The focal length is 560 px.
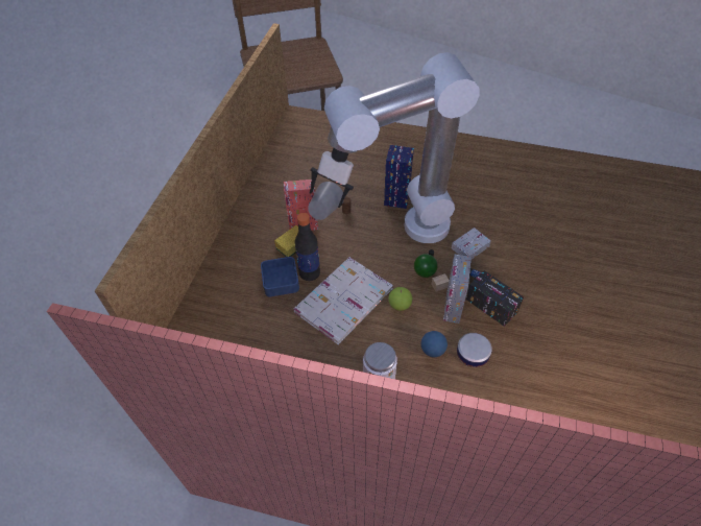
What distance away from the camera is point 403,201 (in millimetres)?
1743

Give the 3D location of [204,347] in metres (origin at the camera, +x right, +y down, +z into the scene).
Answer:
(-0.260, 0.150, 1.018)

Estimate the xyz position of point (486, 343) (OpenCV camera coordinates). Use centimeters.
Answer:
(34.4, 20.5, 141.9)

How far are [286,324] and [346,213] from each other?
0.427 m

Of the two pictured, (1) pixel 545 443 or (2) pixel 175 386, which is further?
(2) pixel 175 386

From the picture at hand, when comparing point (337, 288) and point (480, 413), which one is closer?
point (480, 413)

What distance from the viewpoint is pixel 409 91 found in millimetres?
1295

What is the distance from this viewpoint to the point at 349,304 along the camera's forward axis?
1.523m

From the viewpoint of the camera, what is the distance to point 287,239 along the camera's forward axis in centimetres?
164.3

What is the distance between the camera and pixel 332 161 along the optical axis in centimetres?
141.2

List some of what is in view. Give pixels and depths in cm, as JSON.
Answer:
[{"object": "ball", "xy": [434, 343], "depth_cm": 139.0}, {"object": "box", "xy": [457, 288], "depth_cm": 138.2}, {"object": "tray", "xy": [280, 277], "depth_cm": 160.1}]

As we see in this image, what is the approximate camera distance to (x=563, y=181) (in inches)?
72.13

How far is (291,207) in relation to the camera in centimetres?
162.7

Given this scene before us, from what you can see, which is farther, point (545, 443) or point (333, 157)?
point (333, 157)

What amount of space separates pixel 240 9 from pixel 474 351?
2.078 meters

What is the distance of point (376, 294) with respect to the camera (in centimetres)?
154.0

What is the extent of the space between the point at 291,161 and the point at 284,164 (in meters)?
0.028

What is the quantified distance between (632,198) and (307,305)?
1.097 m
